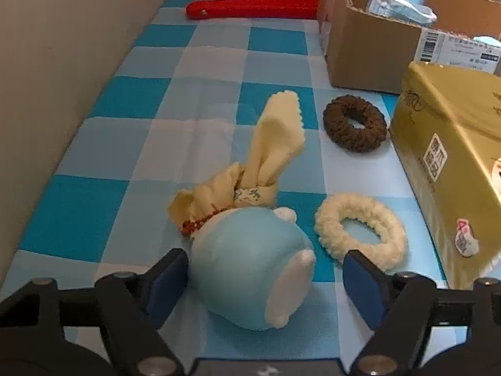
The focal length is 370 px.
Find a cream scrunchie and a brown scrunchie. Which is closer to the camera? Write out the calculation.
Cream scrunchie: pixel (387, 253), depth ≈ 16.5 cm
Brown scrunchie: pixel (356, 139), depth ≈ 22.6 cm
Compare the depths: 16.5 < 22.6
Closer to the camera: cream scrunchie
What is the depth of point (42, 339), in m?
0.061
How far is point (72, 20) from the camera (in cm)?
20.9
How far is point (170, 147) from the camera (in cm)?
22.6
